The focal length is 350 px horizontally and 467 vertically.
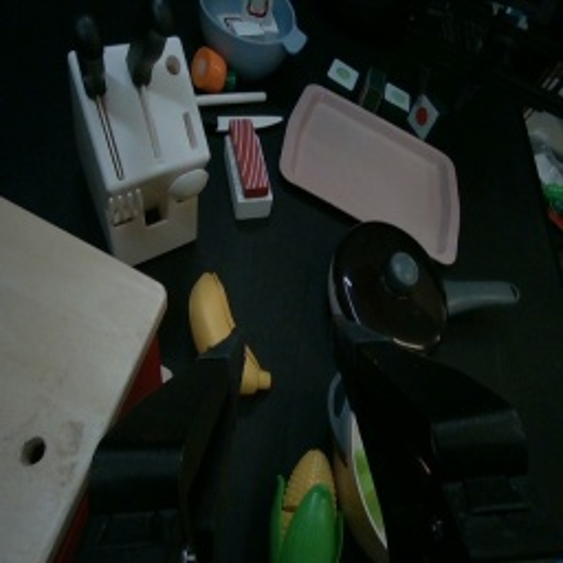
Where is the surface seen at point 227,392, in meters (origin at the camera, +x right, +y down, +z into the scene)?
(-0.014, 0.020, 0.085)

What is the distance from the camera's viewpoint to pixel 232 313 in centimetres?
33.5

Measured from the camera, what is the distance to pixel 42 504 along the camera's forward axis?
135mm

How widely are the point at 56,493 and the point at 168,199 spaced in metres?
0.192

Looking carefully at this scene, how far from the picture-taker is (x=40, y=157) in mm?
350

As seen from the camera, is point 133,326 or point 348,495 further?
point 348,495

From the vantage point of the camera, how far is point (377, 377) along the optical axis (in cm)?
7.0

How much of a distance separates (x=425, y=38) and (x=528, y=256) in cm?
35.1

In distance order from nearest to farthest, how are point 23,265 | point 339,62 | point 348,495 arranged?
point 23,265 < point 348,495 < point 339,62

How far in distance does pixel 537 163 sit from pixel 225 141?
560 mm

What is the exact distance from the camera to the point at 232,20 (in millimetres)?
483

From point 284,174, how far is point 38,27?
0.333 meters

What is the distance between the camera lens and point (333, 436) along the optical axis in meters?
0.269

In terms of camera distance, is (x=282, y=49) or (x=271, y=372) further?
(x=282, y=49)

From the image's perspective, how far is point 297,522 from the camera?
22.7 cm

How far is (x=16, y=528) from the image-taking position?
131 mm

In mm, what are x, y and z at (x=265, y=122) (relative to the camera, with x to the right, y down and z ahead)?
(-23, -155, 439)

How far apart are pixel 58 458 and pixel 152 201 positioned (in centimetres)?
17.6

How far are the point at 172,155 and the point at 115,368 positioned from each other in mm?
145

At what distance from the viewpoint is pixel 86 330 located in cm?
16.7

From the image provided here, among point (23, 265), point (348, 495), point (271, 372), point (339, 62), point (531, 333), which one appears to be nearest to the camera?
point (23, 265)

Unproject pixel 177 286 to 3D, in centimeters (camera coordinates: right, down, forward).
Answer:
(-10.1, 0.2, 33.1)
